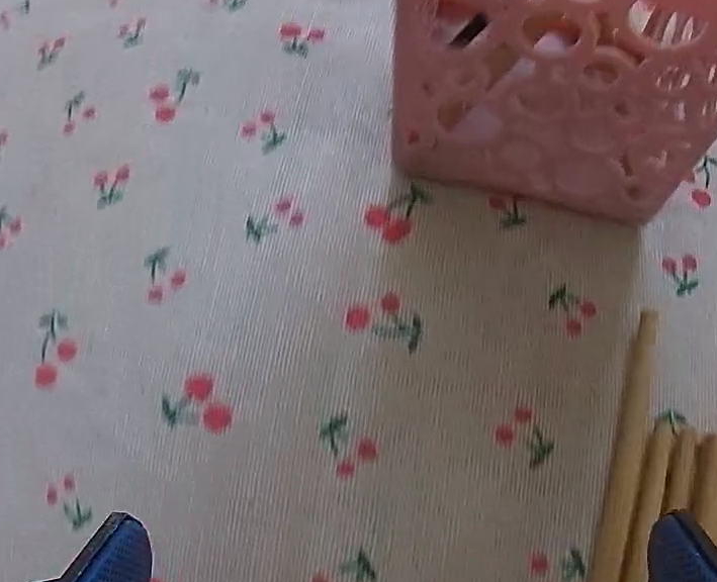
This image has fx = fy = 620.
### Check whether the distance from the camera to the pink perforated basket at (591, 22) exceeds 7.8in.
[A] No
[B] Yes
[A] No

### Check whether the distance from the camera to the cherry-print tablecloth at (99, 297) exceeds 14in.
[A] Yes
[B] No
[B] No

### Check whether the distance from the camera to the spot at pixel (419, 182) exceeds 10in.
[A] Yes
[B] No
[B] No

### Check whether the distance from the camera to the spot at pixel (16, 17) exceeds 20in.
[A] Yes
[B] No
[B] No

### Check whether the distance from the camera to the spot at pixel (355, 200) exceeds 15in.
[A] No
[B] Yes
[A] No

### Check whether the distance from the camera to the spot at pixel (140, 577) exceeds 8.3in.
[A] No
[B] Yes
[A] No

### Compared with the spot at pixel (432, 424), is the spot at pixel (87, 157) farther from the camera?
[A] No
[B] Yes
[B] Yes

